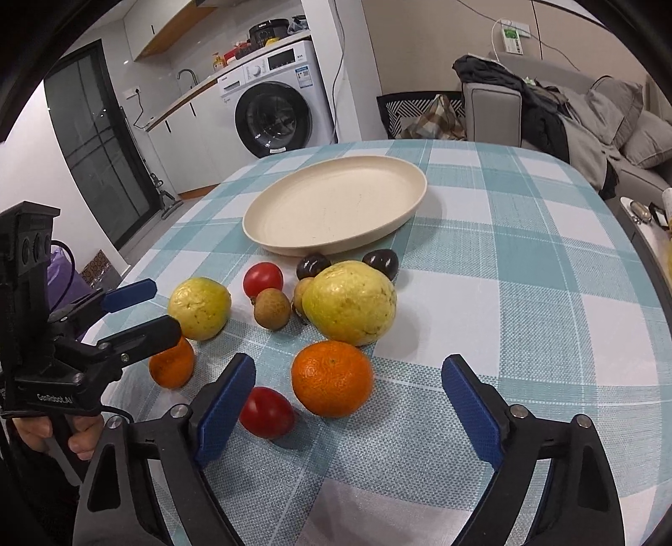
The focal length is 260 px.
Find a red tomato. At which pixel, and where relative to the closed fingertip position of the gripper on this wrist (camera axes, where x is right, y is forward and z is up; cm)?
(267,412), offset (-4.1, -1.6, -2.4)

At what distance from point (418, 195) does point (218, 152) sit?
6.333 feet

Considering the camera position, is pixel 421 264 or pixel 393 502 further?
pixel 421 264

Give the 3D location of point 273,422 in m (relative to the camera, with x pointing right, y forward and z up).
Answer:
(-0.037, 0.113, -0.066)

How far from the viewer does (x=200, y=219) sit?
14.37 inches

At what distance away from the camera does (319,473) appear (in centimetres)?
11.0

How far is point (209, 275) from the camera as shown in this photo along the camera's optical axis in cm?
24.8

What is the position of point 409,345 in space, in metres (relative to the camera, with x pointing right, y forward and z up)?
(0.038, 0.152, -0.033)

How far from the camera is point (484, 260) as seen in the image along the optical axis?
0.613 feet

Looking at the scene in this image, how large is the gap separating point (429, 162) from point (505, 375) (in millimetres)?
318

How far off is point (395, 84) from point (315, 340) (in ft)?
5.98

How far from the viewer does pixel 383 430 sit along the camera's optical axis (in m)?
0.12

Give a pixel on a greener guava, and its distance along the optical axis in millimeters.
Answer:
[351, 303], 128 millimeters

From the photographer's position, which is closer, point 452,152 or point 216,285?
point 216,285

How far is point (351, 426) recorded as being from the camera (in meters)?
0.12

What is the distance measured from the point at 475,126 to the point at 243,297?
0.97 m

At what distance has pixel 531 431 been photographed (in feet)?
0.18

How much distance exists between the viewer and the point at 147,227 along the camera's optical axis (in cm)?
184.2

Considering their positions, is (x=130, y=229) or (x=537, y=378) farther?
(x=130, y=229)
